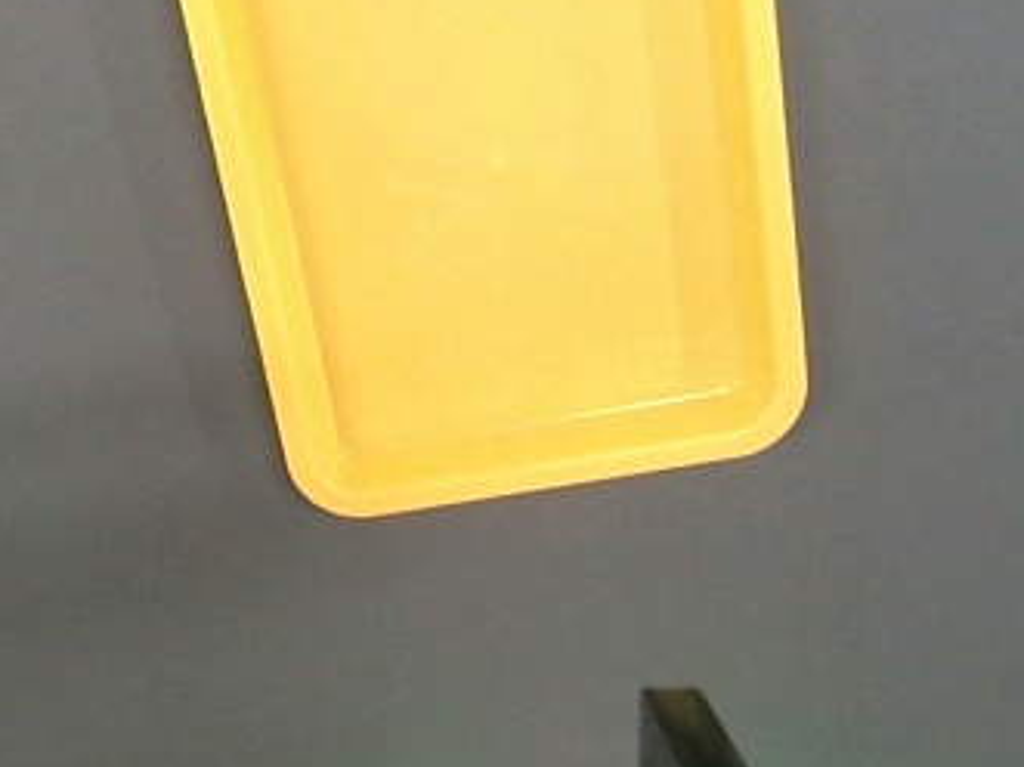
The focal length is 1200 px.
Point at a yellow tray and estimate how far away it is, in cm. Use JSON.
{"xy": [484, 13], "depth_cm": 56.7}
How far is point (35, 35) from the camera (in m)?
0.583
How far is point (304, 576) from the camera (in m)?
0.666
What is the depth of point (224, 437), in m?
0.643
